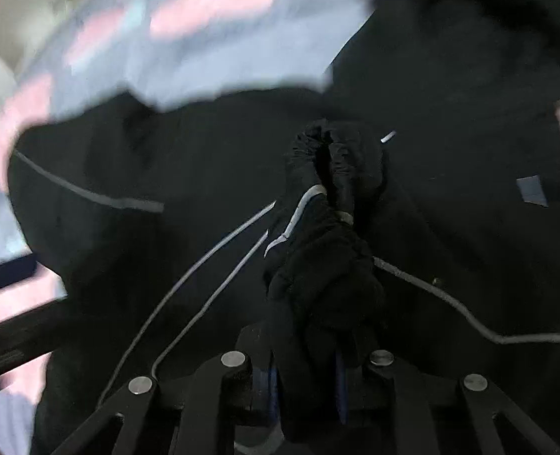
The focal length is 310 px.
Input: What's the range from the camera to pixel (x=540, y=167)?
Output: About 17.0 centimeters.
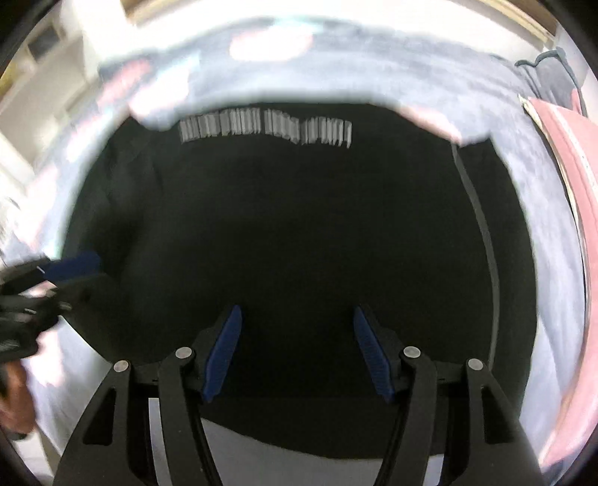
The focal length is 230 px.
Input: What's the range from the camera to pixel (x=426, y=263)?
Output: About 12.9 centimeters.
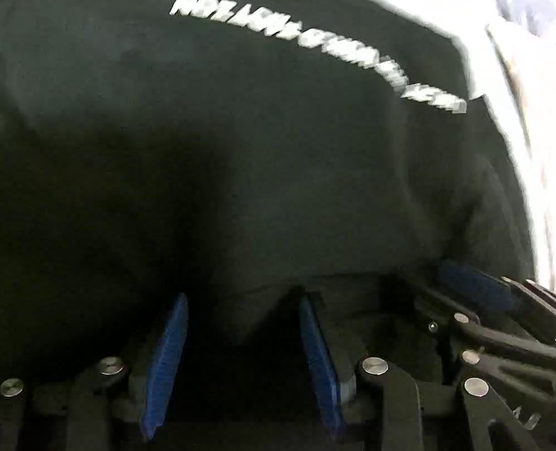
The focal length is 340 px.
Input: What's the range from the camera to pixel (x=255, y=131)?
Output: About 12.9 centimeters.
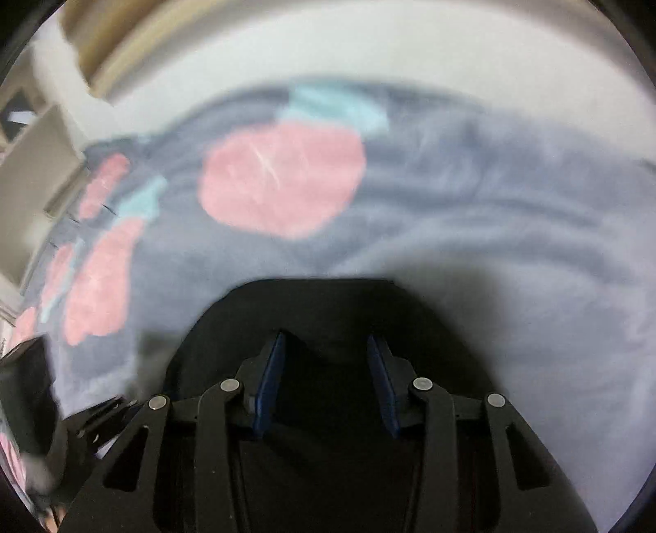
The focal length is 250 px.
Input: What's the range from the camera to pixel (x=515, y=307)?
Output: About 14.0 centimeters.
